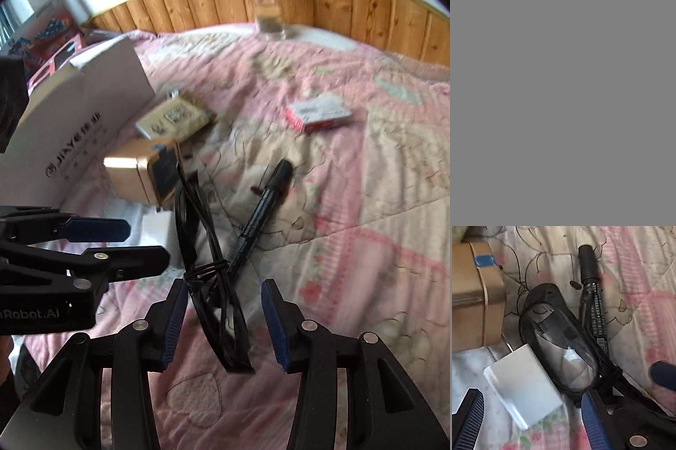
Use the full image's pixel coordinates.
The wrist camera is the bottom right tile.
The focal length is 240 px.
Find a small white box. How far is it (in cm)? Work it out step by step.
Pixel: (522, 384)
Opposite edges: (503, 357), (543, 418)
Size in the image = √((543 − 503)² + (418 − 357)²) = 73 px
Physical size ≈ 4.2 cm
Distance = focal length × physical size ÷ size in the image = 240 × 4.2 ÷ 73 = 13.8 cm
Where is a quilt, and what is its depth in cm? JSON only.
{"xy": [649, 244], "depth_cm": 24.0}
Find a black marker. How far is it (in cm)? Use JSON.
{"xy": [592, 294], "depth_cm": 18.0}
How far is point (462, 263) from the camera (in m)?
0.11
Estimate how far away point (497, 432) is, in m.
0.14
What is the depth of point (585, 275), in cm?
18.4
